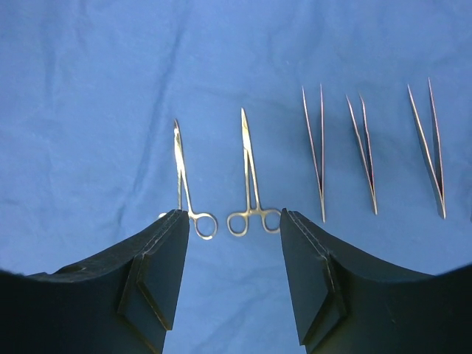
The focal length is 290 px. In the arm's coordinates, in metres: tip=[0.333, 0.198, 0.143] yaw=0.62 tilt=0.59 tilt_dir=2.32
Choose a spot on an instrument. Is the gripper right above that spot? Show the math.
Instrument: at (258, 210)
Spot straight below the gripper: (243, 156)
Gap right in the image ≈ 0.016 m
Gap up in the image ≈ -0.055 m
Image right, in the arm's axes = (cos(yaw), sin(yaw)) = (cos(0.62), sin(0.62)) = (0.814, 0.581)
Image up, in the arm's axes = (-sin(yaw), cos(yaw)) = (-0.581, 0.814)
Move = gap right × image right + gap up × image up = 0.016 × (0.814, 0.581) + (-0.055) × (-0.581, 0.814) = (0.045, -0.035) m
Target = tip + move = (0.333, 0.198) + (0.045, -0.035) = (0.378, 0.163) m
Length of the move = √(0.045² + (-0.035)²) = 0.057 m
Lined up (within 0.02 m)? 0.057 ≥ 0.02, so no
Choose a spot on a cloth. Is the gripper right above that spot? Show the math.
Cloth: at (99, 75)
Spot straight below the gripper: (243, 156)
Gap right in the image ≈ -0.134 m
Gap up in the image ≈ 0.074 m
Image right, in the arm's axes = (cos(yaw), sin(yaw)) = (cos(0.62), sin(0.62)) = (0.814, 0.581)
Image up, in the arm's axes = (-sin(yaw), cos(yaw)) = (-0.581, 0.814)
Move = gap right × image right + gap up × image up = -0.134 × (0.814, 0.581) + 0.074 × (-0.581, 0.814) = (-0.152, -0.018) m
Target = tip + move = (0.333, 0.198) + (-0.152, -0.018) = (0.181, 0.180) m
Length of the move = √((-0.152)² + (-0.018)²) = 0.153 m
Lined up (within 0.02 m)? 0.153 ≥ 0.02, so no
